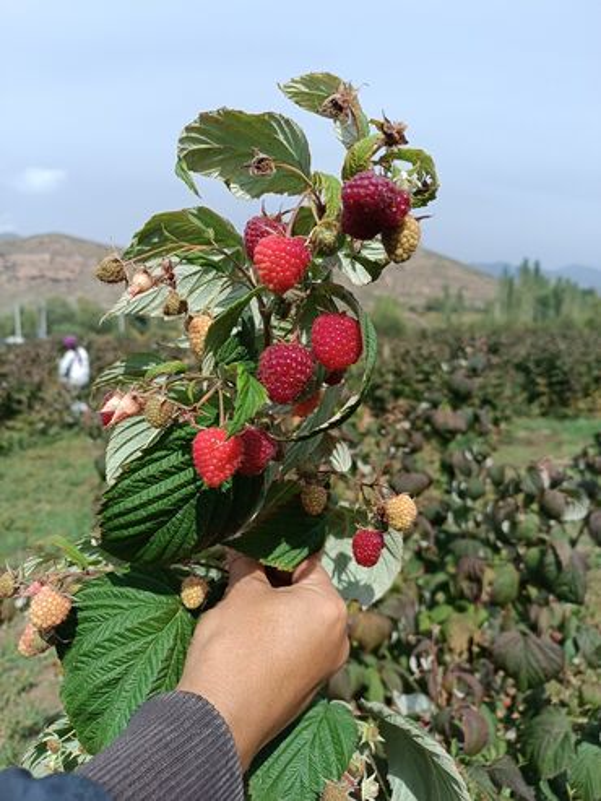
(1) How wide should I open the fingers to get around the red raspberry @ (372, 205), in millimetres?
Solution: Around 22 millimetres across.
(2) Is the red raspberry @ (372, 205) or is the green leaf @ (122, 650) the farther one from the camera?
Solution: The green leaf is more distant.
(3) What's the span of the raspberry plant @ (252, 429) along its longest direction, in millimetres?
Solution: Probably 290 millimetres.
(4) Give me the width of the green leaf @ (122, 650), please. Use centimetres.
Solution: It's about 4.8 centimetres across.
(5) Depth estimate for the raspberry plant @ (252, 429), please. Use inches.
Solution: Somewhere near 21.3 inches.
